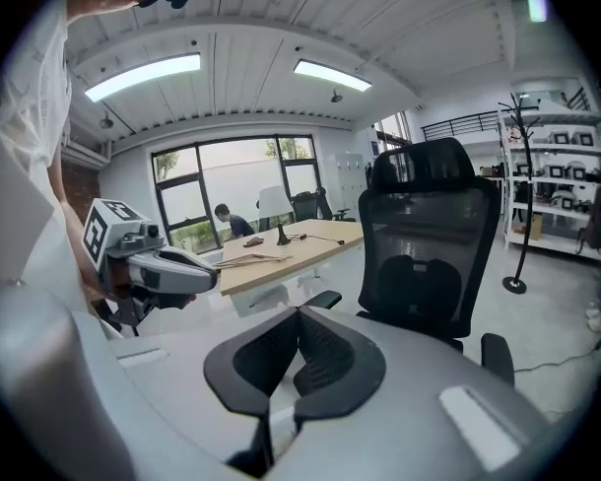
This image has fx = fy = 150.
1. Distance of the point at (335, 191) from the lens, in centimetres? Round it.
310 cm.
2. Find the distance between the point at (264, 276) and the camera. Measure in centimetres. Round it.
57 cm, roughly.
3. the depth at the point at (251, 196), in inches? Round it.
I'd estimate 114 in.
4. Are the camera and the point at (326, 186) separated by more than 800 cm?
No
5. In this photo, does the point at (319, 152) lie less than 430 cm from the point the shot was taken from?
Yes
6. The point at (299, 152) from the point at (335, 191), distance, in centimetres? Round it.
Close to 129 cm.
